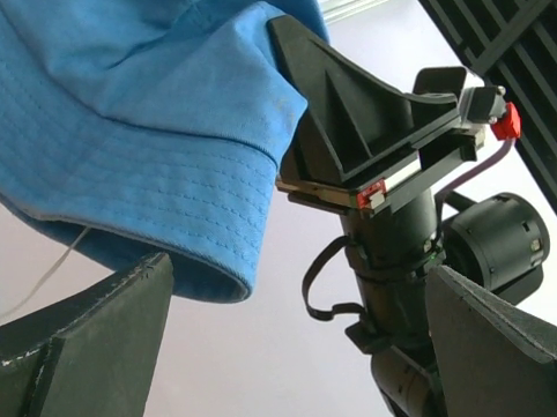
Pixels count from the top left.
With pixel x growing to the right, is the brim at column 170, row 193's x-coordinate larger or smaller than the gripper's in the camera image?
smaller
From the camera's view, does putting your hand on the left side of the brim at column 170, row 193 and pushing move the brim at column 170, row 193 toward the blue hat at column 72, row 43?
no
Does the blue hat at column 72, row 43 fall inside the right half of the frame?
no
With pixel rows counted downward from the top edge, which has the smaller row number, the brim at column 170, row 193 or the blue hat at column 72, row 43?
the blue hat
